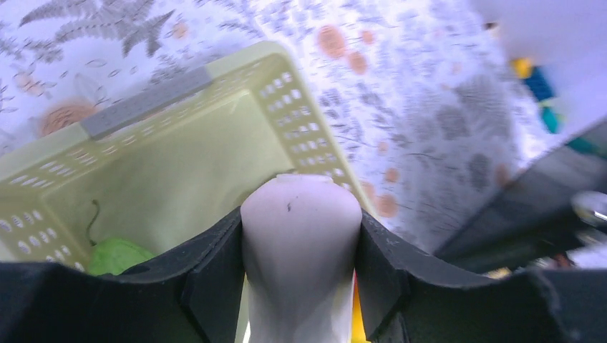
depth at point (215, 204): 28 cm
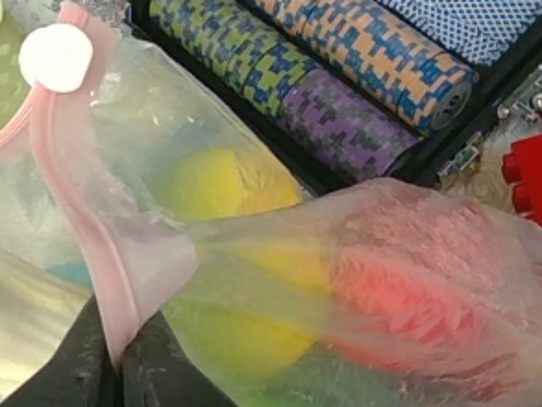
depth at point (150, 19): 47 cm
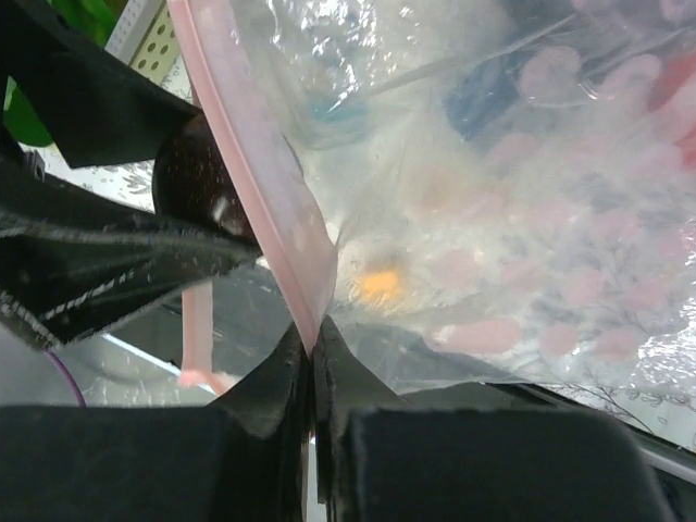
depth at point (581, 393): 36 cm
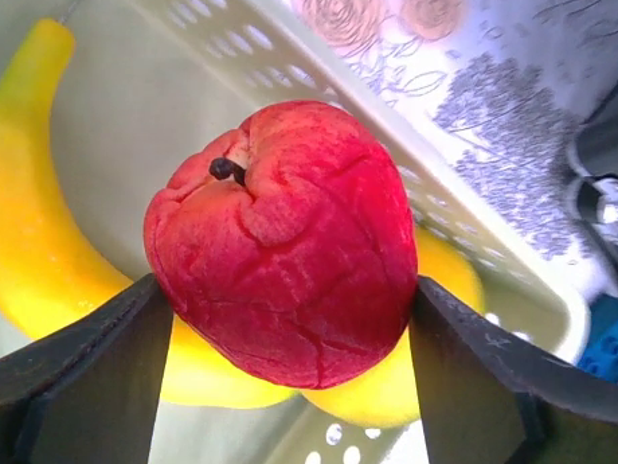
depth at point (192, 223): 12 cm
